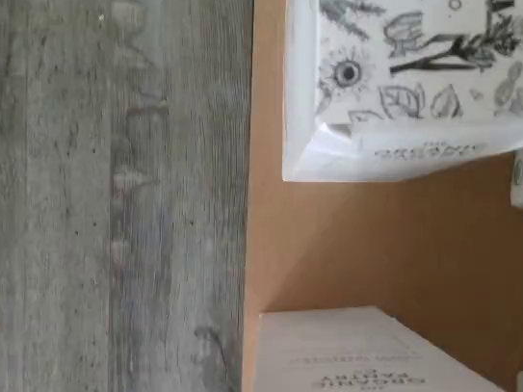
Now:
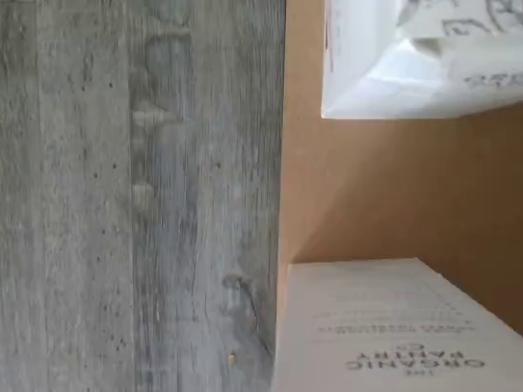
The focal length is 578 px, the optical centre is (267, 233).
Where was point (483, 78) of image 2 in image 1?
[388, 152]
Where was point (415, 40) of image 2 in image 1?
[330, 125]
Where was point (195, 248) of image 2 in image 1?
[168, 301]
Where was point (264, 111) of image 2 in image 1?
[234, 175]
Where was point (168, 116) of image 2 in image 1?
[145, 178]
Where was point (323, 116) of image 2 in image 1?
[284, 179]
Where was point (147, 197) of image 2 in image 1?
[125, 253]
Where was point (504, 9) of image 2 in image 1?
[393, 102]
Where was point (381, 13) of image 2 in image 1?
[310, 102]
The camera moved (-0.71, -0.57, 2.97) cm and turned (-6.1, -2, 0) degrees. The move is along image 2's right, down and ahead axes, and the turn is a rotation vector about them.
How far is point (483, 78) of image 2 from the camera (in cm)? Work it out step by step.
Same point in image 1: (388, 152)
Lens distortion: small
Corrected for the turn = (388, 152) rotated by (6.1, 2, 0) degrees = (412, 87)
Disparity in x = 412 - 483 = -71 px
Pixels from centre = 412 - 267 = 145 px
Depth = (focal length * move right - pixels from centre * move ahead) / disparity = (578 * (-0.71) - 145 * 2.97) / (-71) = (-410.38 - 430.65) / (-71) = -841.03 / (-71) = 11.8 cm
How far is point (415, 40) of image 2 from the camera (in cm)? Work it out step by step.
Same point in image 1: (330, 125)
Lens distortion: small
Corrected for the turn = (330, 125) rotated by (6.1, 2, 0) degrees = (352, 59)
Disparity in x = 352 - 415 = -63 px
Pixels from centre = 352 - 267 = 85 px
Depth = (focal length * move right - pixels from centre * move ahead) / disparity = (578 * (-0.71) - 85 * 2.97) / (-63) = (-410.38 - 252.45) / (-63) = -662.83 / (-63) = 10.5 cm
